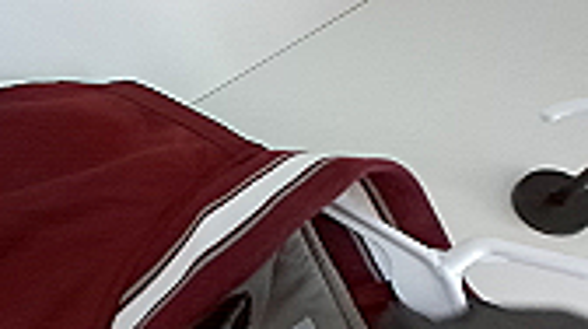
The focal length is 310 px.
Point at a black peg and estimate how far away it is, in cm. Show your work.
Pixel: (551, 190)
Edges: (549, 169), (549, 232)
Apparent span = 232 - 169 = 63 px
Physical span ~ 4.2 cm
Distance from the camera = focal length * physical span / apparent span = 310 * 4.2 / 63 = 20.7 cm
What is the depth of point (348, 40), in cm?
30.0
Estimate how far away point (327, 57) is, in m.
0.295
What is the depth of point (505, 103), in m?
0.242
